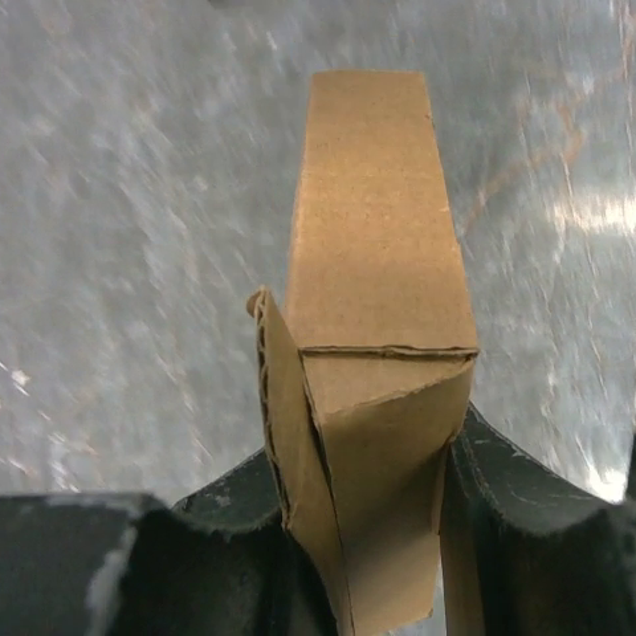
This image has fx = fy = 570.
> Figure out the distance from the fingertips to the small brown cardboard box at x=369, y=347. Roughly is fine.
About 67 mm.
